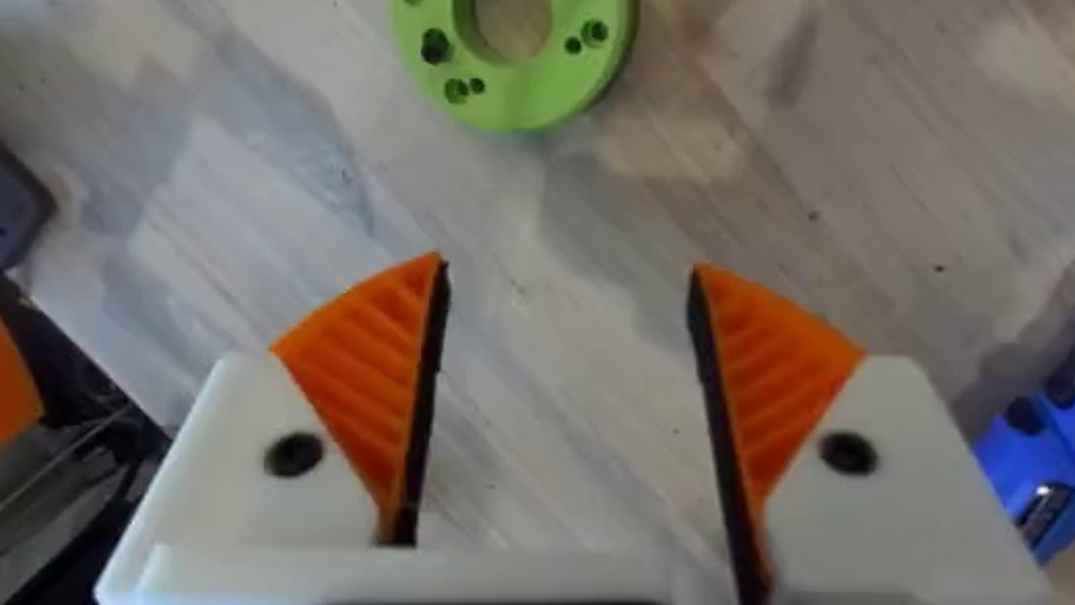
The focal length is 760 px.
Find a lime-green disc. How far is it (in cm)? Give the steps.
Pixel: (500, 96)
Endpoints: (395, 21), (634, 21)
Size in the image = 634 - 395 = 239 px
Physical size ~ 8.7 cm
Depth = focal length * physical size / size in the image = 760 * 8.7 / 239 = 27.7 cm
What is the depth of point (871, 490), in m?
0.14
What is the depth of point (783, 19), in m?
0.26
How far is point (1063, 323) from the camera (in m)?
0.28
